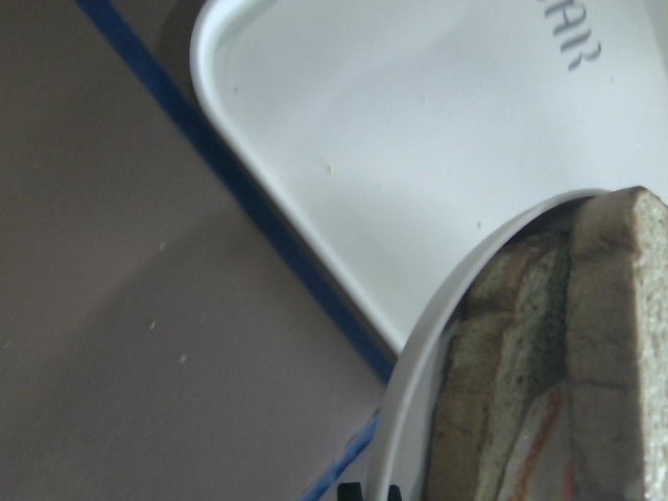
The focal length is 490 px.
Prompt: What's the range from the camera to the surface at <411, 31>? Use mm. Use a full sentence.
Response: From the viewpoint of this photo, the surface at <411, 31> is 231 mm away.

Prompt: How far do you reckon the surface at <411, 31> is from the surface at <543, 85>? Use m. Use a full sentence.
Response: The actual distance between the surface at <411, 31> and the surface at <543, 85> is close to 0.083 m.

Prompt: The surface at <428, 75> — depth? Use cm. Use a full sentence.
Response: Along the camera's viewing axis, the surface at <428, 75> is 23.7 cm out.

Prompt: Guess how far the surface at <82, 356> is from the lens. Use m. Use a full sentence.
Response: From where the picture was taken, the surface at <82, 356> is about 0.196 m away.

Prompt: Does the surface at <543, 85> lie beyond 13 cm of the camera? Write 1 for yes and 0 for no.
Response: 1

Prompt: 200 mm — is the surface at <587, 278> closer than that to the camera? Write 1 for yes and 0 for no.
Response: 1

